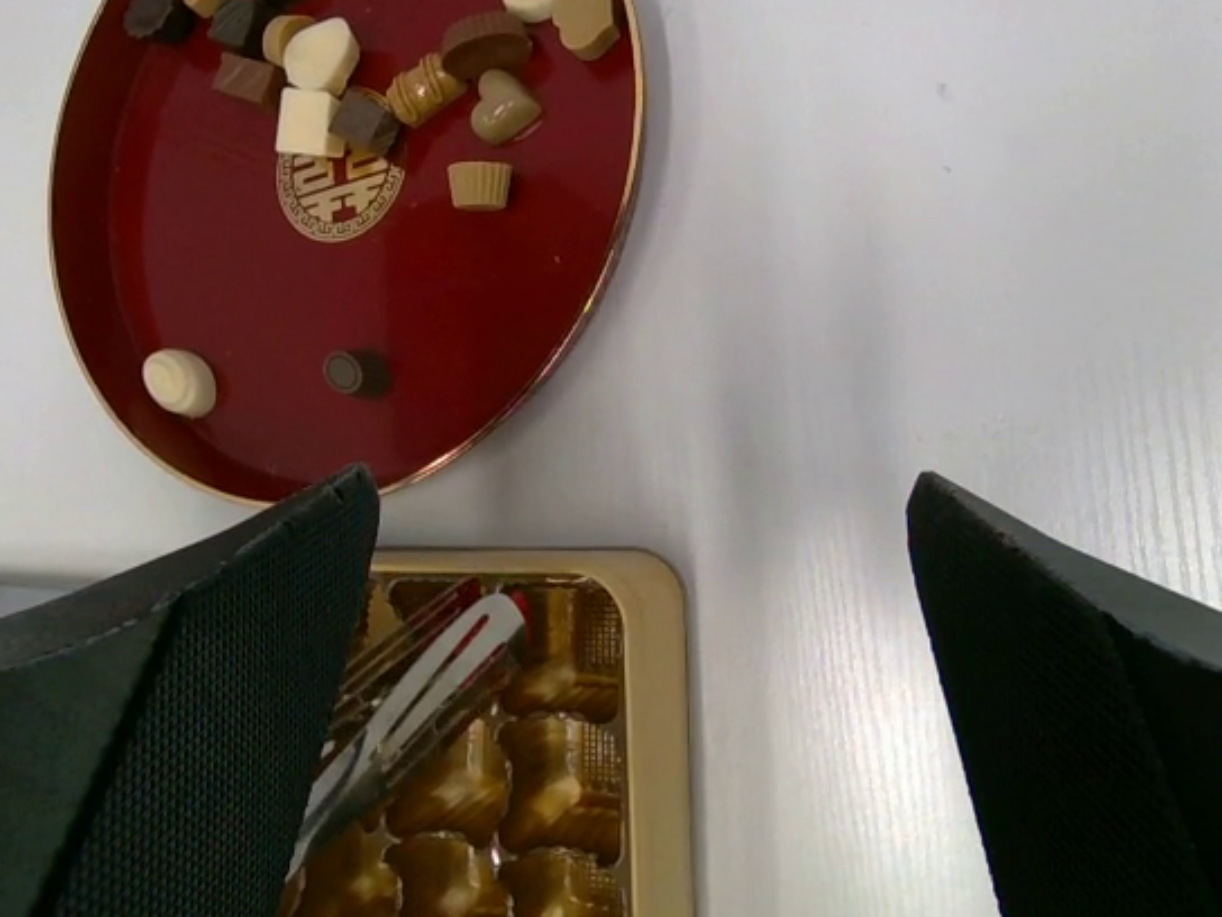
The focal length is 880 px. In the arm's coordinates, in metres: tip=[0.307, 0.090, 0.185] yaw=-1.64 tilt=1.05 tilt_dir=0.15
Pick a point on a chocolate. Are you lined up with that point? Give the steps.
Chocolate: pixel (160, 14)
Going straight down, the gripper lands at: (819, 495)
Offset right in the picture ≈ -0.300 m
Offset up in the picture ≈ 0.223 m
Picture right, in the arm's axes = (cos(yaw), sin(yaw)) = (cos(-1.64), sin(-1.64)) = (-0.069, -0.998)
Picture up, in the arm's axes = (-sin(yaw), cos(yaw)) = (0.998, -0.069)
Move = offset right × picture right + offset up × picture up = -0.300 × (-0.069, -0.998) + 0.223 × (0.998, -0.069) = (0.243, 0.284) m
New position = tip + move = (0.307, 0.090) + (0.243, 0.284) = (0.550, 0.374) m
Length of the move = √(0.243² + 0.284²) = 0.374 m
Lined up (within 0.02 m)? 0.374 ≥ 0.02, so no
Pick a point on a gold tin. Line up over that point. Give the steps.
Gold tin: pixel (549, 816)
Going straight down, the gripper lands at: (819, 495)
Offset right in the picture ≈ -0.089 m
Offset up in the picture ≈ -0.109 m
Picture right, in the arm's axes = (cos(yaw), sin(yaw)) = (cos(-1.64), sin(-1.64)) = (-0.069, -0.998)
Picture up, in the arm's axes = (-sin(yaw), cos(yaw)) = (0.998, -0.069)
Move = offset right × picture right + offset up × picture up = -0.089 × (-0.069, -0.998) + (-0.109) × (0.998, -0.069) = (-0.103, 0.096) m
New position = tip + move = (0.307, 0.090) + (-0.103, 0.096) = (0.204, 0.186) m
Length of the move = √((-0.103)² + 0.096²) = 0.141 m
Lined up already (within 0.02 m)? 0.141 ≥ 0.02, so no
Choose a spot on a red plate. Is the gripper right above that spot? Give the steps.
Red plate: pixel (180, 248)
Going straight down, the gripper lands at: (819, 495)
Offset right in the picture ≈ -0.300 m
Offset up in the picture ≈ 0.115 m
Picture right, in the arm's axes = (cos(yaw), sin(yaw)) = (cos(-1.64), sin(-1.64)) = (-0.069, -0.998)
Picture up, in the arm's axes = (-sin(yaw), cos(yaw)) = (0.998, -0.069)
Move = offset right × picture right + offset up × picture up = -0.300 × (-0.069, -0.998) + 0.115 × (0.998, -0.069) = (0.135, 0.291) m
New position = tip + move = (0.307, 0.090) + (0.135, 0.291) = (0.442, 0.381) m
Length of the move = √(0.135² + 0.291²) = 0.321 m
Lined up (within 0.02 m)? 0.321 ≥ 0.02, so no
